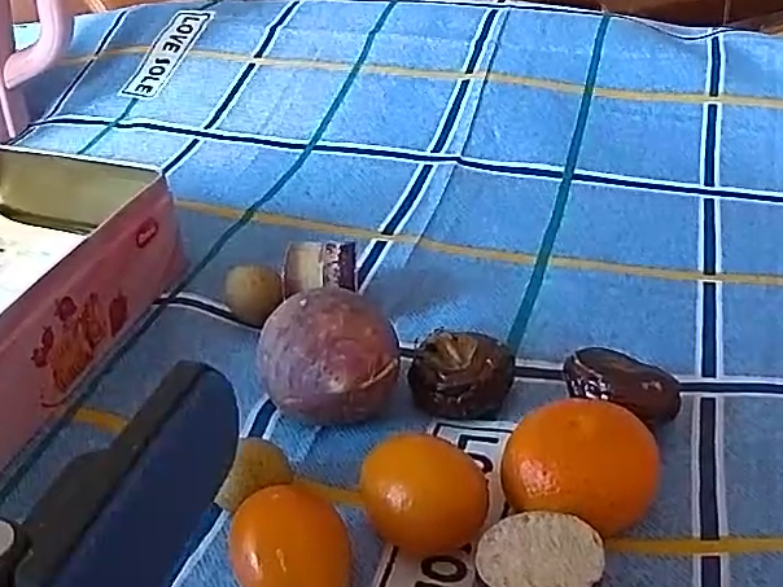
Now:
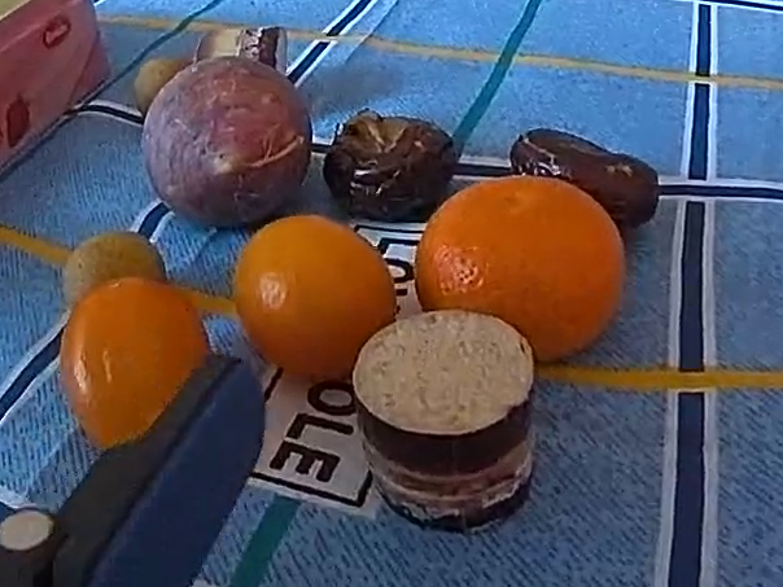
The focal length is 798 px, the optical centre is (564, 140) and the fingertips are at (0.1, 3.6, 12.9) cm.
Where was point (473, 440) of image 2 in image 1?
out of view
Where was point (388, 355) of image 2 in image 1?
[499, 549]
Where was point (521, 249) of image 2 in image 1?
[586, 465]
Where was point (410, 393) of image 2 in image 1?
[519, 576]
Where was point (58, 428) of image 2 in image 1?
out of view
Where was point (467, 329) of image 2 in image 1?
[554, 528]
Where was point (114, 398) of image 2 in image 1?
[290, 585]
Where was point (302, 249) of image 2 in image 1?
[418, 463]
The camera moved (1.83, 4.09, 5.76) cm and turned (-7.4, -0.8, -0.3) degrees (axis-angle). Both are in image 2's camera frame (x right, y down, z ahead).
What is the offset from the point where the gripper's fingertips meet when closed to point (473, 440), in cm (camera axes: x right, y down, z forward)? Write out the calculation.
In image 1: out of view, so can't triangulate
Depth by eye: about 12.7 cm
Right of the camera: about -1.5 cm
Down from the camera: about 5.1 cm
From the fingertips = (right, down, depth) - fingertips = (-1.5, 5.1, 12.7) - (0.1, 3.6, 12.9) = (-1.6, 1.5, -0.2) cm
Would closing now pinch that exact spot? maybe
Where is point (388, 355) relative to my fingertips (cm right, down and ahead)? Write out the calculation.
In image 1: (499, 549)
Lens distortion: large, but it has little effect on this depth
With the camera's turn undone = (499, 549) rotated by (7.4, 0.8, 0.3) degrees = (512, 426)
Disparity in x = 512 - 388 = 124 px
Pixels from centre = 512 - 564 = -52 px
Depth = (focal length * move right - pixels from centre * move ahead) / disparity = (798 * 1.83 - (-52) * 5.76) / 124 = (1460.34 - (-299.52)) / 124 = 1759.86 / 124 = 14.2 cm
Right of the camera: about -3.3 cm
Down from the camera: about 4.0 cm
From the fingertips = (right, down, depth) - fingertips = (-3.3, 4.0, 14.2) - (0.1, 3.6, 12.9) = (-3.4, 0.4, 1.3) cm
Would closing now pinch that exact spot? maybe
